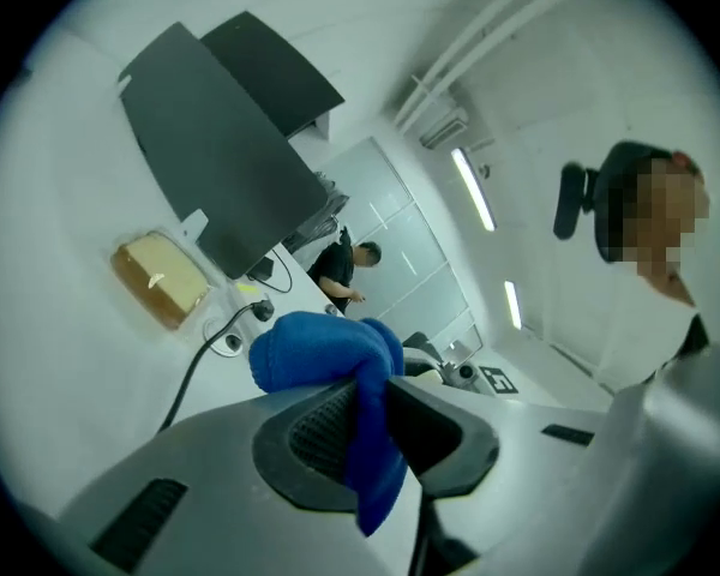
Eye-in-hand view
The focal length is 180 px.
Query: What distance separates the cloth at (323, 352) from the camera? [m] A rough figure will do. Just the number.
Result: 0.09
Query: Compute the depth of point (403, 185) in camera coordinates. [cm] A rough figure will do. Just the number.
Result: 249
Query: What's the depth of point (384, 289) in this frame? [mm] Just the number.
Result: 2918
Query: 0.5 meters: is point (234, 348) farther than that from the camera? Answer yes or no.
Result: No.
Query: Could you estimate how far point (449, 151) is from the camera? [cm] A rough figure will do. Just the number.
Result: 240
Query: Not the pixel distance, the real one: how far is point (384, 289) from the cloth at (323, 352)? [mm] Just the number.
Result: 2856
